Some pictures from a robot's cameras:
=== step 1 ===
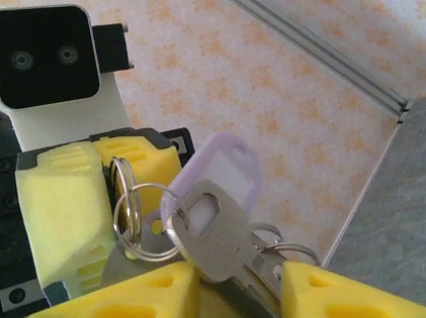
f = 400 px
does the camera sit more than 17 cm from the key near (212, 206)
No.

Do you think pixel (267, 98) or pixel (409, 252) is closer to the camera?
pixel (409, 252)

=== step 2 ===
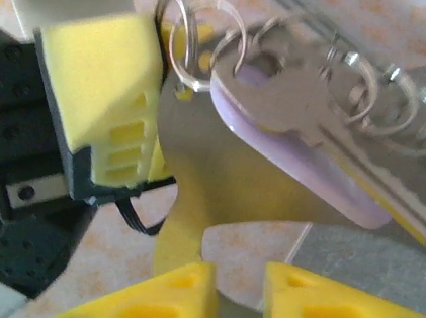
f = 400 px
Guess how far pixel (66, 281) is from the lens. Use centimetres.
76.6

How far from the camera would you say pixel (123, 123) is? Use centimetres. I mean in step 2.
10.2

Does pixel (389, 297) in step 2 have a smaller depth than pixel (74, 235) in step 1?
No.

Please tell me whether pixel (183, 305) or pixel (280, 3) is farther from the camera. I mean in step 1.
pixel (280, 3)

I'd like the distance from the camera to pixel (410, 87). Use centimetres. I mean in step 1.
76.0

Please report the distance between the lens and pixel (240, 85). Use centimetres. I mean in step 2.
8.3

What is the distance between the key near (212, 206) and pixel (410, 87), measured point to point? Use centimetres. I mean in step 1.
78.8

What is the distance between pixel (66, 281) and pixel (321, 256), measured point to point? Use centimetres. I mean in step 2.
46.8

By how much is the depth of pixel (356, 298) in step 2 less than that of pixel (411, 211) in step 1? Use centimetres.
52.9

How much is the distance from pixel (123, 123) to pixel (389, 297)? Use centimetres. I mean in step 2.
50.1

